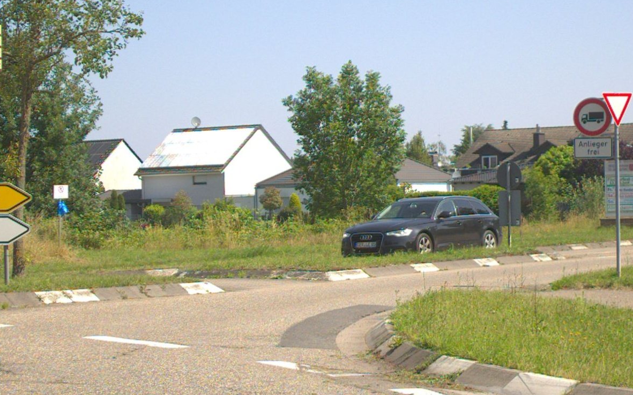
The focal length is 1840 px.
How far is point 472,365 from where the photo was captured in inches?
567

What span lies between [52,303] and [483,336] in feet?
26.8

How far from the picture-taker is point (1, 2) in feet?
81.3

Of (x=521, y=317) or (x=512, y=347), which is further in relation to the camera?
(x=521, y=317)

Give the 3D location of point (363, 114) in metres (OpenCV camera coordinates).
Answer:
(1.57, -2.75, 61.65)

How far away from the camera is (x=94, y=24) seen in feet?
83.1

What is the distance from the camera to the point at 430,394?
518 inches

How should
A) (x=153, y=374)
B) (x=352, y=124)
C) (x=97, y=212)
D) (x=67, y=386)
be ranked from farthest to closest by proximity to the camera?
1. (x=352, y=124)
2. (x=97, y=212)
3. (x=153, y=374)
4. (x=67, y=386)

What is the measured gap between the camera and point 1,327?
63.5 ft

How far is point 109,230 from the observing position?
49633 millimetres

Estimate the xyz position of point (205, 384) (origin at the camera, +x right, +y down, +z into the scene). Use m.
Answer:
(-0.84, 1.41, 13.89)

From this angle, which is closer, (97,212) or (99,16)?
(99,16)

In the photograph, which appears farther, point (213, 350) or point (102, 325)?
point (102, 325)

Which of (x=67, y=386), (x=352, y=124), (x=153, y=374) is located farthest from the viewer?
(x=352, y=124)

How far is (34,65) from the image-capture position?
25.9 meters

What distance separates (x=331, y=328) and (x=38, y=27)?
751cm

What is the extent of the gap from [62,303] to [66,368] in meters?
8.36

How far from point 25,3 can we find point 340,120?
36.7 meters

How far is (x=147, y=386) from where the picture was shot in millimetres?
13902

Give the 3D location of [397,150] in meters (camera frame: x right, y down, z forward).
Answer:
(2.73, -1.60, 62.17)

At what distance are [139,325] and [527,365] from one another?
22.4ft

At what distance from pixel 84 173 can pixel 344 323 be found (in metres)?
34.8

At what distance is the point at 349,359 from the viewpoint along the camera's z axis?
16402 millimetres
